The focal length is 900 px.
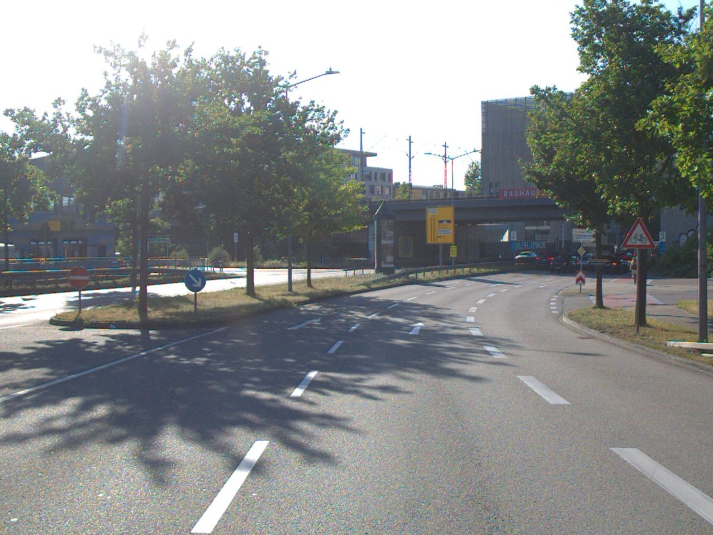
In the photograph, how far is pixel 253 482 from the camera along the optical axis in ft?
22.0

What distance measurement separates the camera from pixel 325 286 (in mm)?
48069

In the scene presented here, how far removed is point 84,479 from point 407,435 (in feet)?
10.3

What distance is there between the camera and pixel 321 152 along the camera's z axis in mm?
40042

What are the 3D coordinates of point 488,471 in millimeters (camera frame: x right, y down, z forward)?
(1056, 1554, 7161)

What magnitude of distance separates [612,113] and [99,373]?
50.3 feet

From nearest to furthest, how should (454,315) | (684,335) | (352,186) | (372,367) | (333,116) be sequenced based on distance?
1. (372,367)
2. (684,335)
3. (454,315)
4. (333,116)
5. (352,186)

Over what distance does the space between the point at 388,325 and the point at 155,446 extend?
58.8 ft

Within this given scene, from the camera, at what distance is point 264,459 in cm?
749

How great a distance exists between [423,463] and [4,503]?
319 centimetres

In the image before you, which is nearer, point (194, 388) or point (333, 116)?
point (194, 388)

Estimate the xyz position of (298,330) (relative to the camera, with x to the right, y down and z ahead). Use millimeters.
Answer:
(-1468, 1527, 23110)

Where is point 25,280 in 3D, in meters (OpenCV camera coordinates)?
(-16.34, 0.61, 45.25)

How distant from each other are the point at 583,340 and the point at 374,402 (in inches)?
479

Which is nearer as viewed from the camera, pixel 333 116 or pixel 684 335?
pixel 684 335

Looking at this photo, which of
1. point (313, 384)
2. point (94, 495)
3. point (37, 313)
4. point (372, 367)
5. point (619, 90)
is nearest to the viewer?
point (94, 495)

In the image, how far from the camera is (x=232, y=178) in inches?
963

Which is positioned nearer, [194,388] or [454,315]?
[194,388]

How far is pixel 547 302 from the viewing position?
4138cm

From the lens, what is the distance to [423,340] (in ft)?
68.8

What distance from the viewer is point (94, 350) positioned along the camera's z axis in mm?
16608

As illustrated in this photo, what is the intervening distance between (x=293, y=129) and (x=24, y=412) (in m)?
27.3

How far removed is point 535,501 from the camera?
6225mm
